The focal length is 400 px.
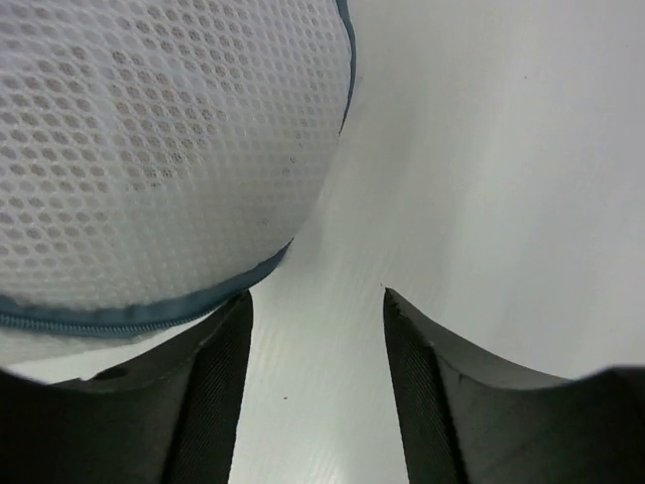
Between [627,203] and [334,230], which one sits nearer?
[334,230]

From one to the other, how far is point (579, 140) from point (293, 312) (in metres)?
0.204

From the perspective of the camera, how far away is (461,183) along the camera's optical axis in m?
0.231

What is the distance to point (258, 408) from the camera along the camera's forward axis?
23.6 cm

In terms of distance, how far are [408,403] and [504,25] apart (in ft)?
0.690

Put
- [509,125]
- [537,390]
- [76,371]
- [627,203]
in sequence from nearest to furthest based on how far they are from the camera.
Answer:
1. [537,390]
2. [76,371]
3. [509,125]
4. [627,203]

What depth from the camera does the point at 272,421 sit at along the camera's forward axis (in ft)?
0.786

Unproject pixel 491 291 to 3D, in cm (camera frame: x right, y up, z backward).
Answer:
(11.0, -3.1, -25.2)

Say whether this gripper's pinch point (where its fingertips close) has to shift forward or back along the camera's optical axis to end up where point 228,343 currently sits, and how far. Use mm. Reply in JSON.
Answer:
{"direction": "back", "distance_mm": 40}

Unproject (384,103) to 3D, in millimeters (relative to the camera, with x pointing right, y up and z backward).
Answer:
(34, 75, -211)

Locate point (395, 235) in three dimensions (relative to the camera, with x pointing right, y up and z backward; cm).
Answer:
(4.4, 0.4, -22.9)

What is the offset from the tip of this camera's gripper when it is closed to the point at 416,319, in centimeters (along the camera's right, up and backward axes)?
(2.9, -0.1, 3.6)

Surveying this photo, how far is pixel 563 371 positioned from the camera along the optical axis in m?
0.281

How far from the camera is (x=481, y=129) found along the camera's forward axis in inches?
8.89

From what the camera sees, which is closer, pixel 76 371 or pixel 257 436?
pixel 76 371

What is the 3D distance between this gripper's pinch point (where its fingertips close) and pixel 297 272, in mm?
74

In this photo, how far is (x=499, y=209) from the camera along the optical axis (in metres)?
0.240

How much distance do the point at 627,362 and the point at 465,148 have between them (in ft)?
0.709

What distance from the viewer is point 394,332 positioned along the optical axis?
127 mm

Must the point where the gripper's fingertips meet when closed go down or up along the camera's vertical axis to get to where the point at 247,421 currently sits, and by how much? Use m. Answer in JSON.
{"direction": "down", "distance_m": 0.087}

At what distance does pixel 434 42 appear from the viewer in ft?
0.686

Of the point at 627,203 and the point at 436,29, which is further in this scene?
the point at 627,203

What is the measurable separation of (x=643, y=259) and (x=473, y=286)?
5.26 inches

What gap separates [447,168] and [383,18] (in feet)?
0.287

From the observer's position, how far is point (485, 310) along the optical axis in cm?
25.4

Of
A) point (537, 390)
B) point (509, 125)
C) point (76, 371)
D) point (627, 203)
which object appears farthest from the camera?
point (627, 203)

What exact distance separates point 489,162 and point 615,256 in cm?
12.3
